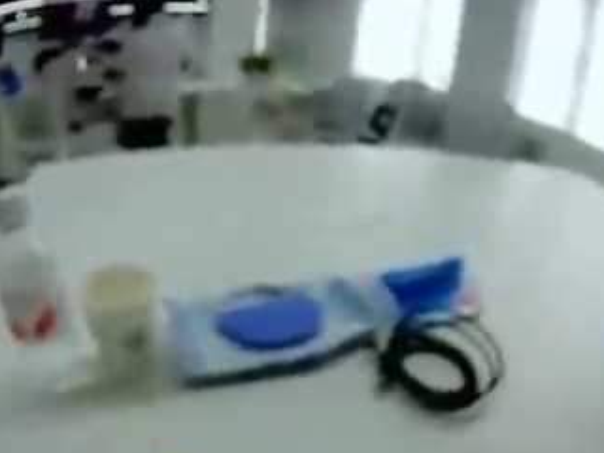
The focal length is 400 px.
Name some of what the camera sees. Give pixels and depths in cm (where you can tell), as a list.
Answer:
- pale cup (121,314): 27.6 cm
- clear bottle (27,276)
- blue disc (268,323): 38.6 cm

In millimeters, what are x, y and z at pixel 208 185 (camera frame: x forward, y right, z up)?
(801, -188, 86)

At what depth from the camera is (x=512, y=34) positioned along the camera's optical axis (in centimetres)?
255.2

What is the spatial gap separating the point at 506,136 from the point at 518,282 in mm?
1393

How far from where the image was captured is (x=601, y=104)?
201.7 cm

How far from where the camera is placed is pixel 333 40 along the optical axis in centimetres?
472.5

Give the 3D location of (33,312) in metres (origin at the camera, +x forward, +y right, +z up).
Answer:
(0.246, -0.201, -0.053)

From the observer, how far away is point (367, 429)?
288mm

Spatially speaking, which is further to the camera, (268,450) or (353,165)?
(353,165)

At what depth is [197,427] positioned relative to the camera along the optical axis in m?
0.273

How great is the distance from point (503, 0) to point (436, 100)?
1.245 m

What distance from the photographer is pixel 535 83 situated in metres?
2.467

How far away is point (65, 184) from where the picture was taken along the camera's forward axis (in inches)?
30.89

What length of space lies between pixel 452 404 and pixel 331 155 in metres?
0.915

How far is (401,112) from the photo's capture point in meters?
2.410

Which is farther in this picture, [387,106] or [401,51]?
[401,51]

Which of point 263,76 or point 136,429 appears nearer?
point 136,429

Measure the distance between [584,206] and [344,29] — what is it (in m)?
4.143
